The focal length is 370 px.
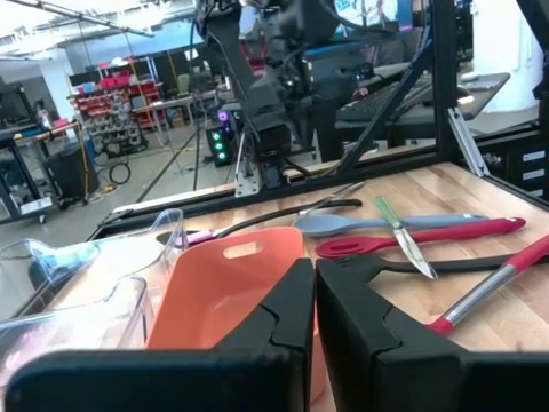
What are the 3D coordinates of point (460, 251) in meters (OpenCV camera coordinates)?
(0.220, 0.053, 0.432)

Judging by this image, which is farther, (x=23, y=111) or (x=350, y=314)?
(x=23, y=111)

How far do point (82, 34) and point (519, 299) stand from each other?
4726mm

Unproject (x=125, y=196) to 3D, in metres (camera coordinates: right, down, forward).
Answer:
(-1.226, -0.079, 3.058)

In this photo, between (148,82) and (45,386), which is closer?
(45,386)

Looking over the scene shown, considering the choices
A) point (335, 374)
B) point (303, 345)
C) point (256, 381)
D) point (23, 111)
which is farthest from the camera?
point (23, 111)

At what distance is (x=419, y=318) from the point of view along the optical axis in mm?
338

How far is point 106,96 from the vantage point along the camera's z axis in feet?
13.311

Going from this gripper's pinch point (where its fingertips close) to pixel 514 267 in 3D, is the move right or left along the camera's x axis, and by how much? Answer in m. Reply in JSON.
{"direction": "right", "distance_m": 0.212}

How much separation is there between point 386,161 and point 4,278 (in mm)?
651

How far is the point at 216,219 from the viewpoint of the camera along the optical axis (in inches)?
26.34

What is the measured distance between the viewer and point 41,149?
139.92 inches

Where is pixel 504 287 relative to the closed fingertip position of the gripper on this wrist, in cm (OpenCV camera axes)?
(20.9, 5.8, 23.9)

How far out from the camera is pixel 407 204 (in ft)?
1.843

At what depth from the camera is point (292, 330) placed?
0.212 feet

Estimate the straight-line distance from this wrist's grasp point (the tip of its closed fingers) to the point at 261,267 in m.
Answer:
0.319

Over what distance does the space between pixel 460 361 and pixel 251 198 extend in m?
0.661

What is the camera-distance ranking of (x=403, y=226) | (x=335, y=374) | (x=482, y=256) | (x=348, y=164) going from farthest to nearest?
(x=348, y=164), (x=403, y=226), (x=482, y=256), (x=335, y=374)

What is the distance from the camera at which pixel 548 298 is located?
1.069 feet

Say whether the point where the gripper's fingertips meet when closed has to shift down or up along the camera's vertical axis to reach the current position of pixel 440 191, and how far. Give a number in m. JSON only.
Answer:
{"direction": "up", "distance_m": 0.042}

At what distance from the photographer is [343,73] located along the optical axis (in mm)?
948

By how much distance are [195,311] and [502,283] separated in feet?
0.963

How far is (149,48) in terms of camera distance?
4208 mm

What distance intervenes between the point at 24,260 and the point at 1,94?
393.2 centimetres

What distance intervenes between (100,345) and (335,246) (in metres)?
0.280

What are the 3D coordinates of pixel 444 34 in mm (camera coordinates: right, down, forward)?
(295, -296, 635)

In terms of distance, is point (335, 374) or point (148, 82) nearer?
point (335, 374)
